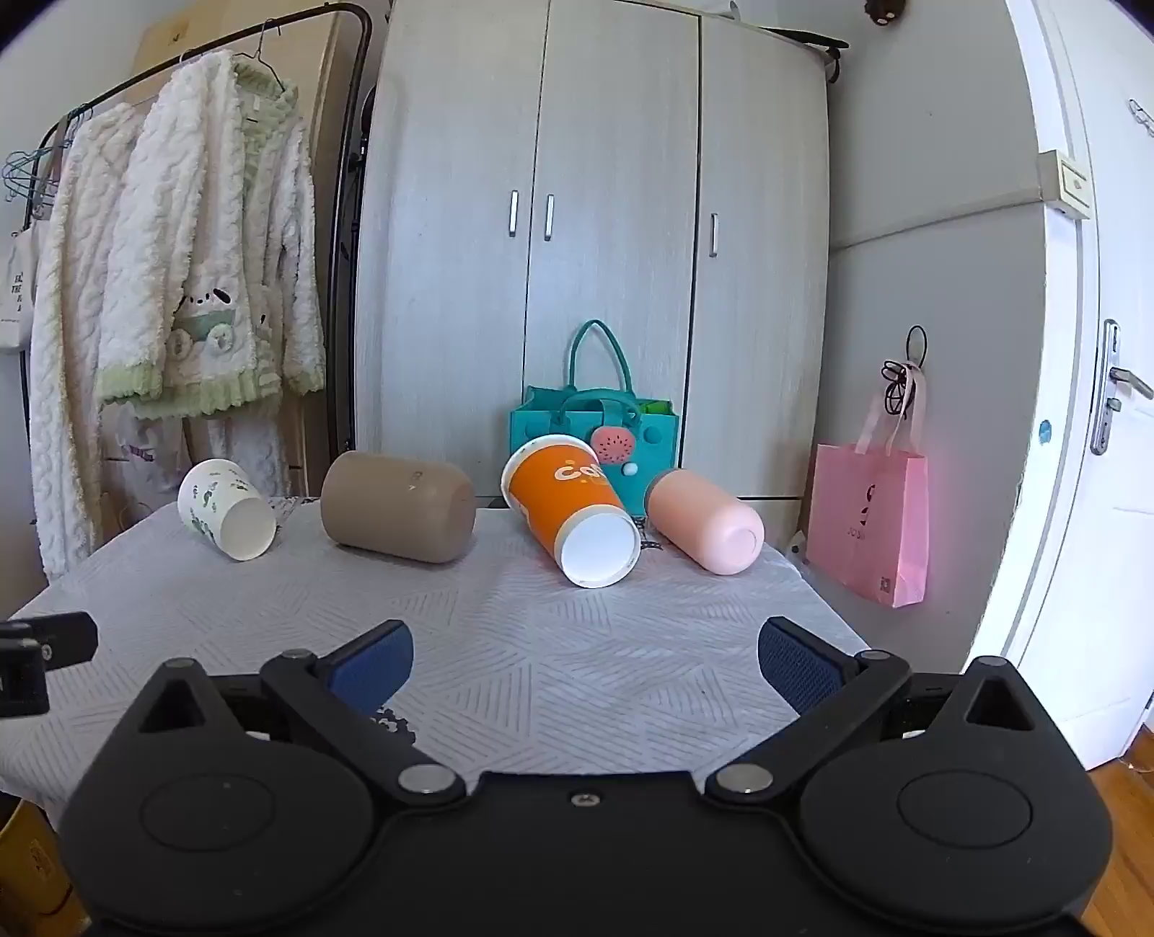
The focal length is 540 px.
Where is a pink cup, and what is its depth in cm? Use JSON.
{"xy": [704, 520], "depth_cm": 39.3}
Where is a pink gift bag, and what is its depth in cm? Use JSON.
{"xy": [866, 520], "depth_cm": 89.0}
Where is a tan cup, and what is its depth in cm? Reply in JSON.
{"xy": [397, 505], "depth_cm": 35.4}
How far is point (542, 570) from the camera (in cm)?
38.8
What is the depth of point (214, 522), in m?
0.33
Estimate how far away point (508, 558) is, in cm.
40.2
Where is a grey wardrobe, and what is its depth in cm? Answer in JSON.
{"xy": [592, 238], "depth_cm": 99.4}
